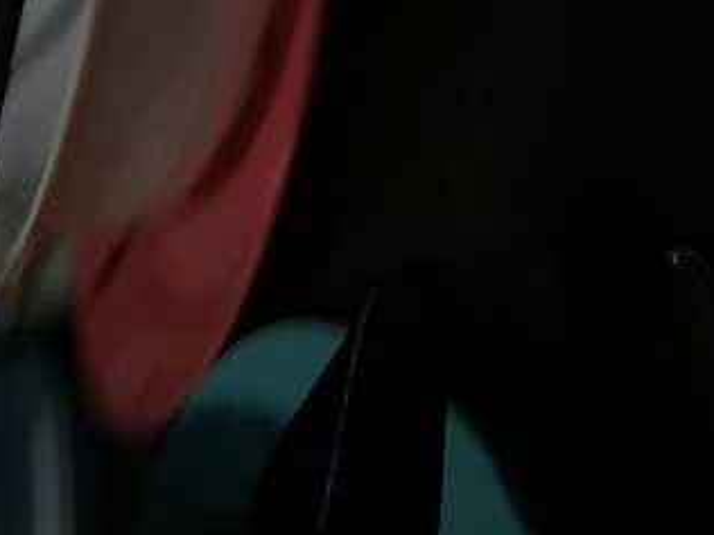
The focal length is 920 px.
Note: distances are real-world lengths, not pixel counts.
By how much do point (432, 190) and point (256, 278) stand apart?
0.216 feet

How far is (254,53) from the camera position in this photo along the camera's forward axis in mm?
216

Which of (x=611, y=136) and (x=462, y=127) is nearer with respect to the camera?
(x=611, y=136)

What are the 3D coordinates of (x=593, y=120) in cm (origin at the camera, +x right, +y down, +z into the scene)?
(3.4, -2.1, 12.8)

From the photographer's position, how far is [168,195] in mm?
243

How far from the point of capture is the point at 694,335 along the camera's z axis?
0.082 meters

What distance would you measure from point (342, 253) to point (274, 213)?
0.75 inches

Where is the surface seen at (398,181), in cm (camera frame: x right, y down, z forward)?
(0.8, -1.7, 17.5)

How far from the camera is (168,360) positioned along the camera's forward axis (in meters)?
0.251

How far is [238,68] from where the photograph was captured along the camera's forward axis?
0.217m

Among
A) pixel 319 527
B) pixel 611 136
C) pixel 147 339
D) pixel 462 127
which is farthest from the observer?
pixel 147 339

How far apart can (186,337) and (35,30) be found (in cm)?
10.1

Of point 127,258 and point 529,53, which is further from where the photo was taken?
point 127,258

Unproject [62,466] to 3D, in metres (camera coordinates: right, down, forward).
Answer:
(-0.102, 0.068, 0.350)

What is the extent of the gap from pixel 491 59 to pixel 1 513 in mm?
265

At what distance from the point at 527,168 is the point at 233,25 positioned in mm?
95

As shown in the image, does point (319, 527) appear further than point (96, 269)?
No

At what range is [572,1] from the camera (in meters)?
0.133

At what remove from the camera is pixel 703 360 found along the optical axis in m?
0.080

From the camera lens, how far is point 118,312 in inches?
11.34

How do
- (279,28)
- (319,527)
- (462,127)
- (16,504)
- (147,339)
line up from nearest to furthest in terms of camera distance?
(319,527), (462,127), (279,28), (147,339), (16,504)

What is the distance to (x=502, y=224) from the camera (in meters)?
0.147

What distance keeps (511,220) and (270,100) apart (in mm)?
78
